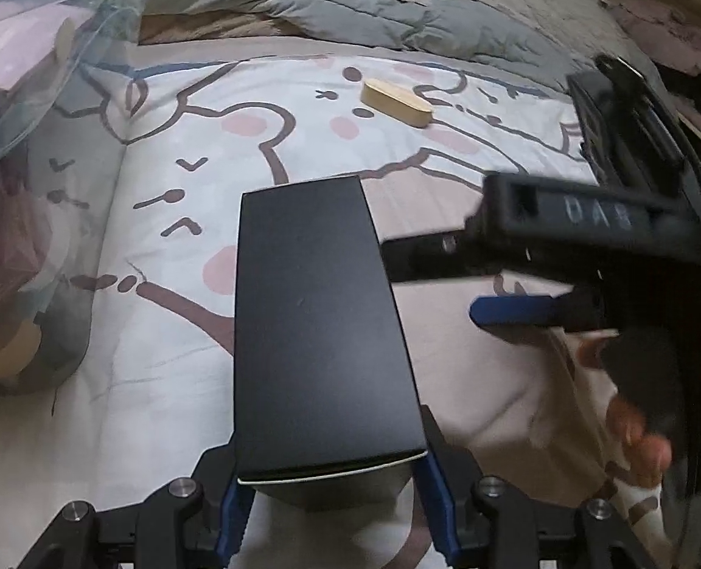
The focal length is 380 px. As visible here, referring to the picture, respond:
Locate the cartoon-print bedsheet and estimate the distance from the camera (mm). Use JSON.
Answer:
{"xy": [165, 379], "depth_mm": 173}

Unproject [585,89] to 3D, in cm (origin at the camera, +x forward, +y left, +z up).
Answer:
(11.7, -9.7, 8.3)

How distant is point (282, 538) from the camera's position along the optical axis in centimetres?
13.1

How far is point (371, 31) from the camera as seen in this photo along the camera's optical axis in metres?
0.623

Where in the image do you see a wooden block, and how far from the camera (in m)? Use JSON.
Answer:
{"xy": [397, 103], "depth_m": 0.383}

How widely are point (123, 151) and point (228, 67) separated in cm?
17.3

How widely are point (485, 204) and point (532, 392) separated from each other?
0.494 ft

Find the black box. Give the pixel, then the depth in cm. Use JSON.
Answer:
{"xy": [320, 324], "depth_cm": 10.1}

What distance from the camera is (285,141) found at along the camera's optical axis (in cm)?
32.8

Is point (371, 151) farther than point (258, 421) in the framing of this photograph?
Yes

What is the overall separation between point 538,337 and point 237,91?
0.390 metres

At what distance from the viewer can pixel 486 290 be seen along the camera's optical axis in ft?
0.794

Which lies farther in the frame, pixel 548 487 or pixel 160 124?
pixel 160 124

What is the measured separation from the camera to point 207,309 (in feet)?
0.672

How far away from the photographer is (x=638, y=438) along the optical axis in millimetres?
97

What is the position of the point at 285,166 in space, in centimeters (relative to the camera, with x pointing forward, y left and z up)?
(30.4, 5.4, 10.1)

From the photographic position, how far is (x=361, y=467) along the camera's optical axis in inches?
3.05

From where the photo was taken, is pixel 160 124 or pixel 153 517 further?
pixel 160 124

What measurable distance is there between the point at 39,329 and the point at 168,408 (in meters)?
0.083

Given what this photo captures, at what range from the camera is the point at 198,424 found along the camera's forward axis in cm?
16.0
